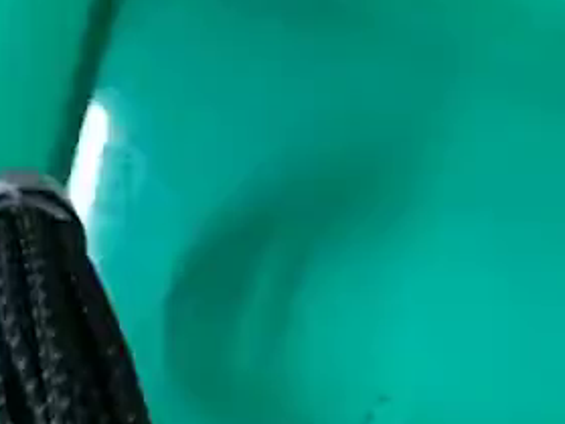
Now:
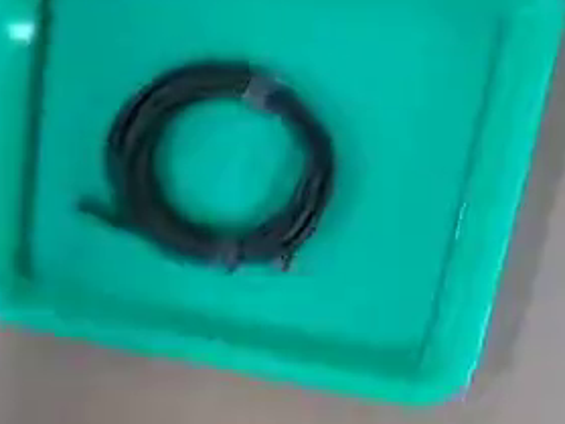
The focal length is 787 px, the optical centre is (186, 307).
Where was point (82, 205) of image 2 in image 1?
hidden
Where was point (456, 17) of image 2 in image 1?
out of view
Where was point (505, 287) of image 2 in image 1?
out of view
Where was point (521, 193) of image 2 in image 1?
out of view
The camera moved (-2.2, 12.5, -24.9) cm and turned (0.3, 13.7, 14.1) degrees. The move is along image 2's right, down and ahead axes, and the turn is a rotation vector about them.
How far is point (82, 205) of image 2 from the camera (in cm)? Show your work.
In image 1: hidden, so can't triangulate
Estimated depth: about 52.6 cm
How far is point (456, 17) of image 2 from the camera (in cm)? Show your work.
In image 1: out of view, so can't triangulate
Estimated depth: about 45.2 cm
